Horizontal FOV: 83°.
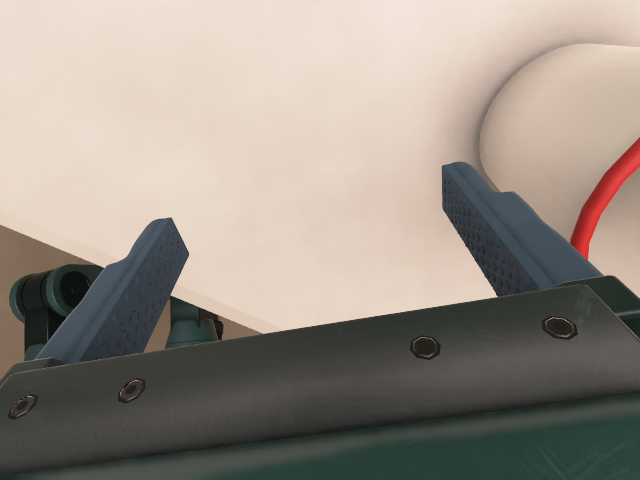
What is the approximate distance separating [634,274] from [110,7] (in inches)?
11.39

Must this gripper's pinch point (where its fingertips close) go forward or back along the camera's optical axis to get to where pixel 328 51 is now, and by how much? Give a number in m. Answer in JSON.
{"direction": "forward", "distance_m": 0.044}

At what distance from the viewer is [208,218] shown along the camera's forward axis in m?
0.252

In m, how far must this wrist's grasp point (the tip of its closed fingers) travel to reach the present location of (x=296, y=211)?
0.099

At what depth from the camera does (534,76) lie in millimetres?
185

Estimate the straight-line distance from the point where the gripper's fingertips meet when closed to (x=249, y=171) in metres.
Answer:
0.096

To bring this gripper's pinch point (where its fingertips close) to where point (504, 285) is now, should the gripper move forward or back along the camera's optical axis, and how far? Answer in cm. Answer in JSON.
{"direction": "back", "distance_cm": 5.3}

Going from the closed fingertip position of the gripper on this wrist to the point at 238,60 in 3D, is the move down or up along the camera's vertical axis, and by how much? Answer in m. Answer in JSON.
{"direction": "up", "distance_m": 0.086}

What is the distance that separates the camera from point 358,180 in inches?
9.39

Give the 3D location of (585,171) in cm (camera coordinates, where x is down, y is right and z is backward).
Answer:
(-2.5, 9.6, -13.2)

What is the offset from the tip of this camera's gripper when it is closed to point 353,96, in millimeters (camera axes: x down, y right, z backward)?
(-71, 25, -57)

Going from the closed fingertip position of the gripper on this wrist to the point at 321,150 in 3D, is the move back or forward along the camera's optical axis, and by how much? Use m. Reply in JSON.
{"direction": "forward", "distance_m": 0.075}

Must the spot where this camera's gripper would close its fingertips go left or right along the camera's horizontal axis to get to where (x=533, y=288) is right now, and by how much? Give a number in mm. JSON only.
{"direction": "right", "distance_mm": 55}

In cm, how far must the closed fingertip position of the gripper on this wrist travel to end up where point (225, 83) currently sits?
10.4

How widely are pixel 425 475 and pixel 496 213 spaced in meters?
0.083

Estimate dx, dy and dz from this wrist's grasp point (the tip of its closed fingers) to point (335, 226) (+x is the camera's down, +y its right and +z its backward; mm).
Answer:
(2, 16, -105)

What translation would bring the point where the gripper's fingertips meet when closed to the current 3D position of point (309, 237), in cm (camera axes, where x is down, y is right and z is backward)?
(1.0, -0.2, -11.0)

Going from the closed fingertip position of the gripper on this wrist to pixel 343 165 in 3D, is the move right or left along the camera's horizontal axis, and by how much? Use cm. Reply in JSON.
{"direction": "right", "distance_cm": 2.0}

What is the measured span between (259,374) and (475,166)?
218mm

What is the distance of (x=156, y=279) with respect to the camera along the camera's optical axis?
0.433ft
